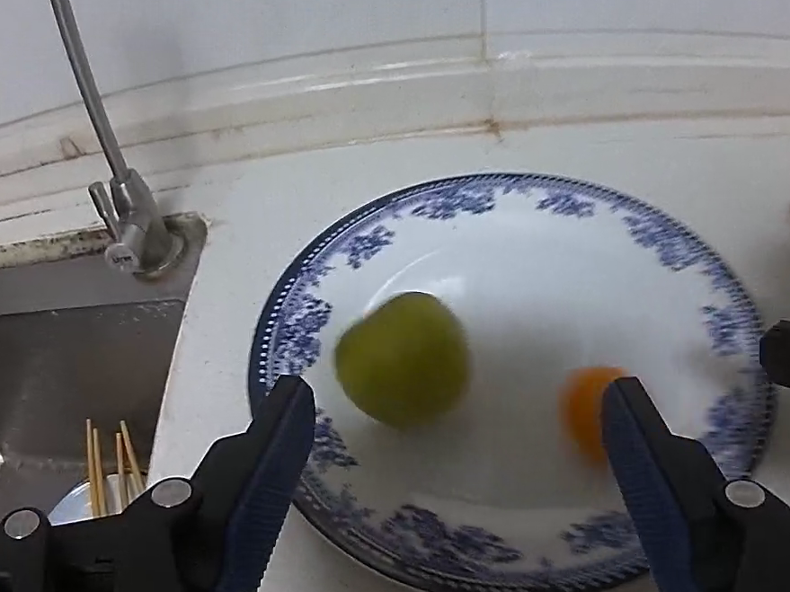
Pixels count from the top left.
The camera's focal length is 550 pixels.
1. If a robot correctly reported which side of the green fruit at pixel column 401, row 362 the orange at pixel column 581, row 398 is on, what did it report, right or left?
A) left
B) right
B) right
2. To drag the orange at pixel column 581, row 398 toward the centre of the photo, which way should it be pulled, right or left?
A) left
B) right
A) left
